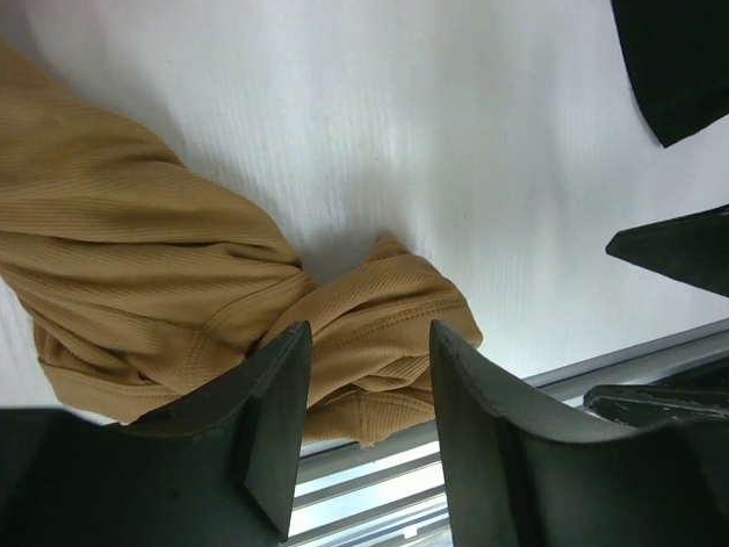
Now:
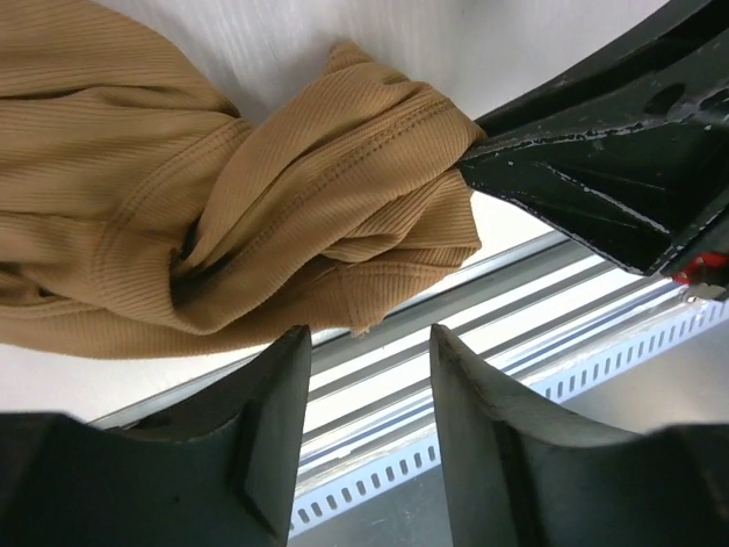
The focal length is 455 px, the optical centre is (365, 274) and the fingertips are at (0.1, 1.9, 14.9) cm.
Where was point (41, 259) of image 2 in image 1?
[144, 351]
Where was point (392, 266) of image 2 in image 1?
[399, 398]
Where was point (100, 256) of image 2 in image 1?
[194, 357]
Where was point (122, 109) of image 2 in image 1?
[233, 259]
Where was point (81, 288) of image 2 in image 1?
[174, 379]
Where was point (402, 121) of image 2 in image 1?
[426, 306]
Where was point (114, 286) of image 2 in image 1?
[200, 381]
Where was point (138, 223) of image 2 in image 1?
[219, 335]
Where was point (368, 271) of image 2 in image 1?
[381, 399]
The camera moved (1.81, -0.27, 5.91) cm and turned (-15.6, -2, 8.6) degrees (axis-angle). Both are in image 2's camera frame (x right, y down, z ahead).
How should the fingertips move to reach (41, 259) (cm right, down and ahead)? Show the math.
In image 1: (144, 351)
Lens distortion: small
Without the rotation = (144, 351) rotated by (15.6, 2, -8.6) degrees = (171, 256)
Disparity in x = 171 - 41 = 130 px
Pixels from centre = 171 - 365 = -194 px
Depth = (focal length * move right - pixels from centre * move ahead) / disparity = (455 * 1.81 - (-194) * 5.91) / 130 = (823.55 - (-1146.54)) / 130 = 1970.09 / 130 = 15.2 cm
Right of the camera ~ -11.0 cm
Down from the camera ~ -0.5 cm
From the fingertips = (right, down, depth) - fingertips = (-11.0, -0.5, 15.2) - (0.1, 1.9, 14.9) = (-11.1, -2.4, 0.3) cm
Is that point where the fingertips would close? no
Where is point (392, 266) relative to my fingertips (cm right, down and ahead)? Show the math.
In image 1: (399, 398)
Lens distortion: small
Without the rotation = (399, 398) rotated by (15.6, 2, -8.6) degrees = (422, 264)
Disparity in x = 422 - 392 = 30 px
Pixels from centre = 422 - 365 = 57 px
Depth = (focal length * move right - pixels from centre * move ahead) / disparity = (455 * 1.81 - 57 * 5.91) / 30 = (823.55 - 336.87) / 30 = 486.68 / 30 = 16.2 cm
Right of the camera = (x - centre x) * depth / focal length = (392 - 365) * 16.2 / 455 = 1.0 cm
Down from the camera = (y - centre y) * depth / focal length = (266 - 274) * 16.2 / 455 = -0.3 cm
From the fingertips = (right, down, depth) - fingertips = (1.0, -0.3, 16.2) - (0.1, 1.9, 14.9) = (0.9, -2.2, 1.3) cm
Is that point where the fingertips would close? no
